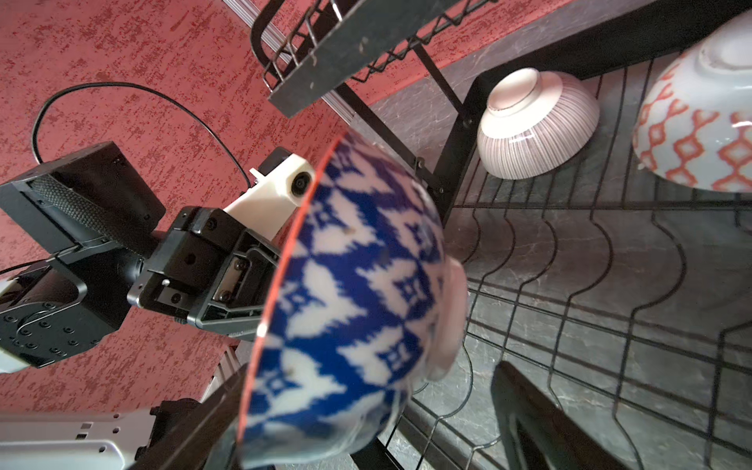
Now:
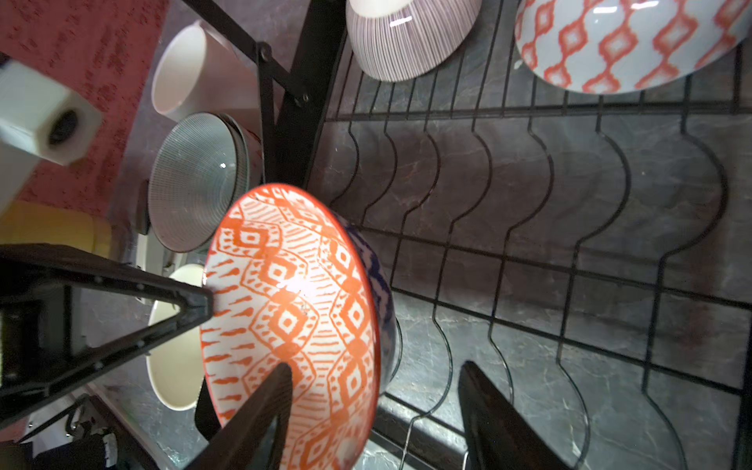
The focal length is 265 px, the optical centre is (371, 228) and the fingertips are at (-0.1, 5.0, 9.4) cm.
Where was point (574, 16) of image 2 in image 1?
[685, 132]
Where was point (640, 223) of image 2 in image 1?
out of view
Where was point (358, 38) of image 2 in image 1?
[486, 150]
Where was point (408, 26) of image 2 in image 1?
[528, 142]
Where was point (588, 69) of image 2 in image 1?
[712, 171]
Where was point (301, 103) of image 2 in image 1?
[437, 193]
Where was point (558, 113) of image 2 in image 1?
[685, 208]
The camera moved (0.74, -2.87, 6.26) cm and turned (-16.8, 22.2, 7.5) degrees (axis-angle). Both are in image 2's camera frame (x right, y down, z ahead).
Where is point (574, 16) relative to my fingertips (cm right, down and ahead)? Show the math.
In image 1: (685, 132)
Lens distortion: small
Corrected for the turn = (685, 132) rotated by (16.8, -22.2, -7.5) degrees = (521, 47)
Parallax in x = 521 - 574 = -53 px
Pixels from centre = 521 - 371 = 150 px
Depth = (focal length * move right - pixels from centre * move ahead) / parallax = (265 * 0.74 - 150 * 6.26) / (-53) = (196.1 - 939) / (-53) = -742.9 / (-53) = 14.0 cm
Right of the camera: about 10.8 cm
Down from the camera: about -10.5 cm
Offset = (right, down, depth) - fingertips = (10.8, -10.5, 14.0) - (-0.1, 5.0, 9.4) = (10.9, -15.5, 4.6) cm
Between the fingers? no
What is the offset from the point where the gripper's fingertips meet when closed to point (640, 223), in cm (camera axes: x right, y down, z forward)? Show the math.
In image 1: out of view, so can't triangulate
Estimated depth: about 15.6 cm
Right of the camera = (x - centre x) * depth / focal length = (640 - 371) * 15.6 / 265 = 15.8 cm
Down from the camera = (y - centre y) * depth / focal length = (223 - 228) * 15.6 / 265 = -0.3 cm
Offset = (right, down, depth) - fingertips = (15.8, -0.3, 15.6) - (-0.1, 5.0, 9.4) = (15.9, -5.3, 6.2) cm
Between the fingers? no
